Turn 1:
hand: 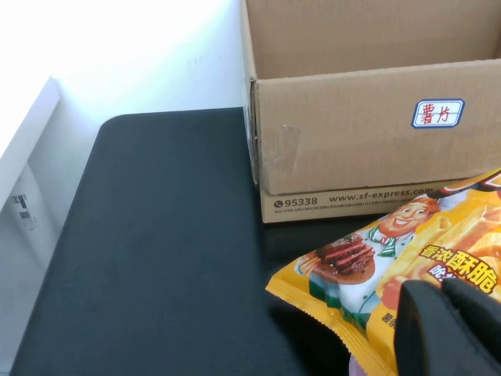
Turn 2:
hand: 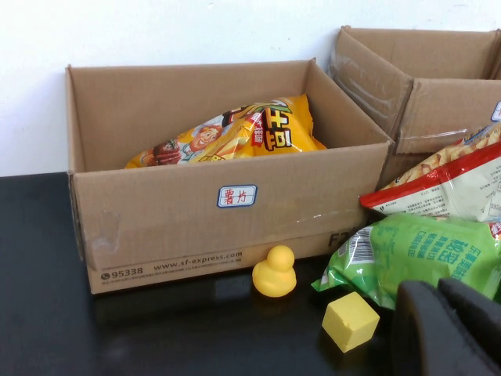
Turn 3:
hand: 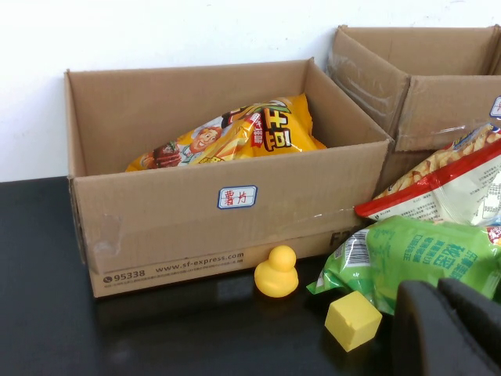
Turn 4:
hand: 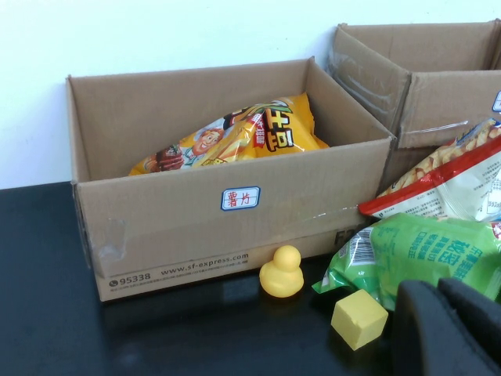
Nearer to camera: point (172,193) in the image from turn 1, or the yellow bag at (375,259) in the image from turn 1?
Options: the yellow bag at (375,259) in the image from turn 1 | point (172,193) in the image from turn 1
the yellow bag at (375,259) in the image from turn 1
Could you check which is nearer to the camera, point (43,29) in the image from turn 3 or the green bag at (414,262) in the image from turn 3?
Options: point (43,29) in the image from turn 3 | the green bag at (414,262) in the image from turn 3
the green bag at (414,262) in the image from turn 3
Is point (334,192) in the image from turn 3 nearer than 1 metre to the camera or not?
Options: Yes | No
Yes
